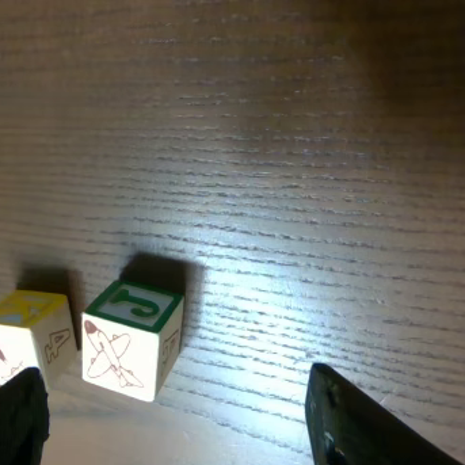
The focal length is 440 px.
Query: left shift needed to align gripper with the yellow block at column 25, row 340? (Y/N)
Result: Y
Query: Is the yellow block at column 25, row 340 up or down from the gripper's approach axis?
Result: It's down in the gripper's frame.
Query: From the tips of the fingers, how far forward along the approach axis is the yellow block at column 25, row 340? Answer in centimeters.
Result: About 6.7 centimeters along the axis.
